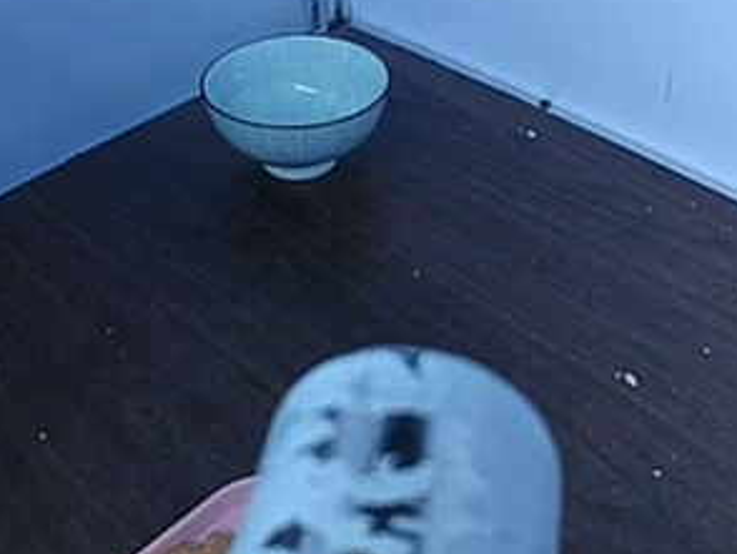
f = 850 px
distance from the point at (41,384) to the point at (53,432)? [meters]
roughly 0.031 m
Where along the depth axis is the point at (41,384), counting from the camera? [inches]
roughly 15.4 in
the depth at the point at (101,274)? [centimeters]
roughly 45.1 cm
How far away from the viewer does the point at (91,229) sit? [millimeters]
roughly 480 mm
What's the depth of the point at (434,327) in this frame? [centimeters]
roughly 42.5 cm
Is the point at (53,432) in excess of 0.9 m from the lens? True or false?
false
